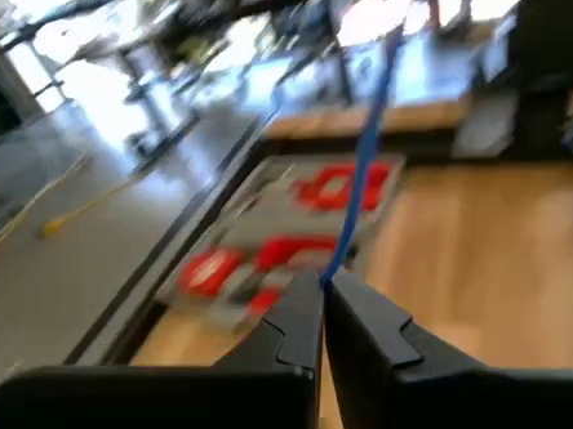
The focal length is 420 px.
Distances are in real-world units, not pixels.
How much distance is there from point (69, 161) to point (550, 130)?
369.3 centimetres

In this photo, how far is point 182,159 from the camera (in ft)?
9.456

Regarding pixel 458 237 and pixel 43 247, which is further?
pixel 43 247

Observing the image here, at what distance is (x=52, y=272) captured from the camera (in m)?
2.219

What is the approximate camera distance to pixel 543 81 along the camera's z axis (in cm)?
41.5

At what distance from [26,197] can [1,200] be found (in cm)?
17.5

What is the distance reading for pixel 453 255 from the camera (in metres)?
0.406

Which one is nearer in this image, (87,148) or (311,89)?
(311,89)

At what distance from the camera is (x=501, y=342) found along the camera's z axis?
32.5 cm

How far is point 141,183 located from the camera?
2.767m

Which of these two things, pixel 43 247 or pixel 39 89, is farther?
pixel 39 89

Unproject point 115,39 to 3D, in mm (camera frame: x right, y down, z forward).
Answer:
(-946, -968, 2282)

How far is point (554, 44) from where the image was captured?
0.386m

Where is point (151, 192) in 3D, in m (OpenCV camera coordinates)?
(-0.857, -0.138, 2.627)

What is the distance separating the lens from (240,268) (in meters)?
0.452

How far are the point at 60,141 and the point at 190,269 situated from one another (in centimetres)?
407.8

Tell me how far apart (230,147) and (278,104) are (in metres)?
0.586

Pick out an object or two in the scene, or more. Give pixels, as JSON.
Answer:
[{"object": "thin blue cord", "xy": [360, 165]}]
